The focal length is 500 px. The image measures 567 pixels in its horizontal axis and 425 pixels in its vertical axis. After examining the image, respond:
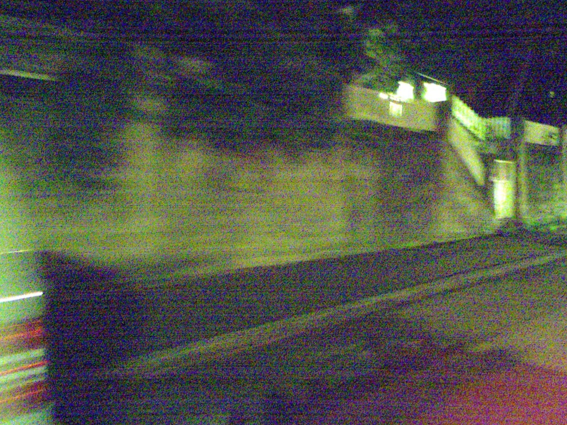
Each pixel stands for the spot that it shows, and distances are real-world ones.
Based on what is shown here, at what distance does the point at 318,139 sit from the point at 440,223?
4.59 meters

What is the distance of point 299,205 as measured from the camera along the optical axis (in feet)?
27.6

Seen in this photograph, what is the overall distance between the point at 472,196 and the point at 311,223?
5895mm

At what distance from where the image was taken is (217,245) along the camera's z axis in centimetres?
717

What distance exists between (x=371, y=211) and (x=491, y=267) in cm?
228

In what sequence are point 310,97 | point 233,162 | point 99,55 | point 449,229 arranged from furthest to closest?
point 449,229 → point 310,97 → point 233,162 → point 99,55

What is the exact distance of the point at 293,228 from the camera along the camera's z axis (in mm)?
8313

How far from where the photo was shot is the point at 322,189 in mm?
8862

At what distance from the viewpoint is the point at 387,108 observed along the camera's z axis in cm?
1042

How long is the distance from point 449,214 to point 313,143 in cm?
502

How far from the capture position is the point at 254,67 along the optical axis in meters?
7.62

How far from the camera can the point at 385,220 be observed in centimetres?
1019

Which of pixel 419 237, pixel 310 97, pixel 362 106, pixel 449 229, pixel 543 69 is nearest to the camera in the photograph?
pixel 310 97

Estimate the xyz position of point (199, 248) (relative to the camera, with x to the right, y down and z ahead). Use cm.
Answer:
(-119, 48, 694)

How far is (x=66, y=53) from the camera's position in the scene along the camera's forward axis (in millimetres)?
4894

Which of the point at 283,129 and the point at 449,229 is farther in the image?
the point at 449,229

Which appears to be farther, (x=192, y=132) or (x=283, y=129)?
(x=283, y=129)

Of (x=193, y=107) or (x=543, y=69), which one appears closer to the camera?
(x=193, y=107)

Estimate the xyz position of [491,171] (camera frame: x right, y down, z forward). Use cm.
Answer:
(547, -106, 1376)

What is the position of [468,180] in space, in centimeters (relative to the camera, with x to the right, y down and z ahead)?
(453, -78, 1280)

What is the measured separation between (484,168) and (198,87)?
31.7ft

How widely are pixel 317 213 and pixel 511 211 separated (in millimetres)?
8904

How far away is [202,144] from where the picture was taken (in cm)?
693
